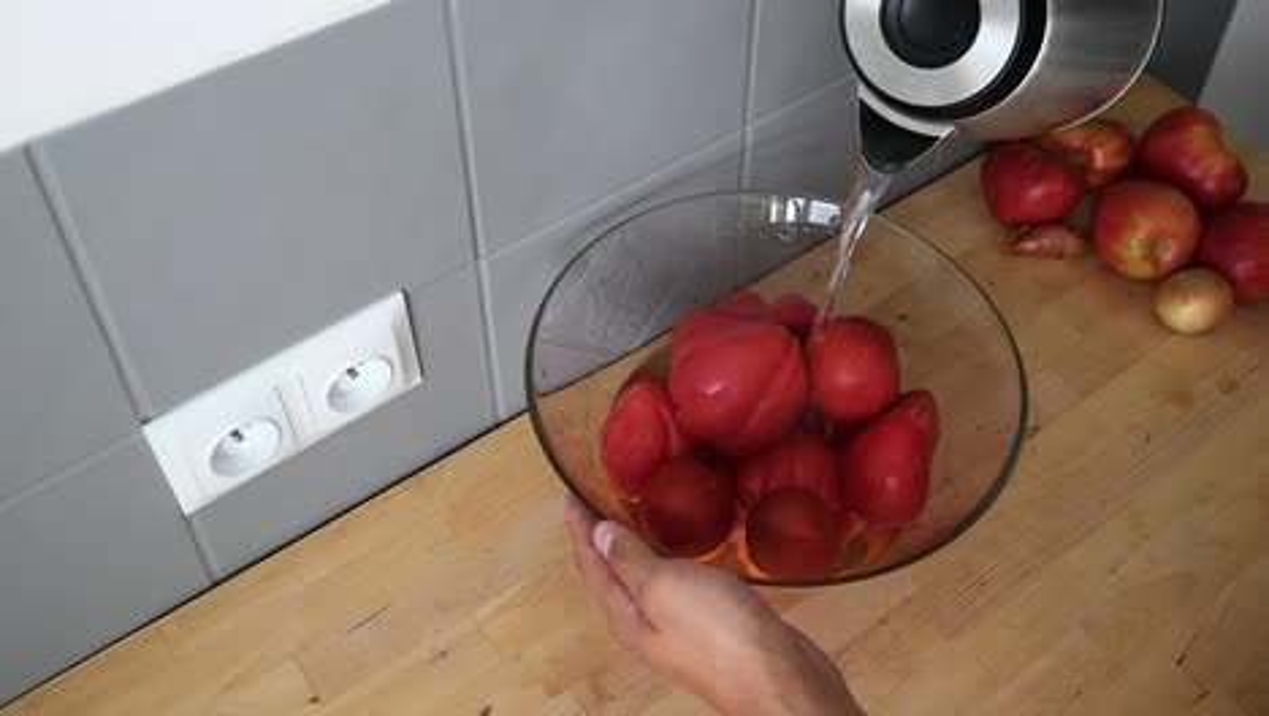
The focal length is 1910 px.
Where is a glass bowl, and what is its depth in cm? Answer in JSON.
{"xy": [771, 264], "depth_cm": 111.9}
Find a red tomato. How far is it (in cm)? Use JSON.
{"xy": [736, 381], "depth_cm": 100.7}
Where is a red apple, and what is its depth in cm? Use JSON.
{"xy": [1194, 158], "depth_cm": 117.5}
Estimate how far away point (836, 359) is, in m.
1.03
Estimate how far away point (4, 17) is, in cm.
78.5
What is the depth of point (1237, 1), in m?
1.35
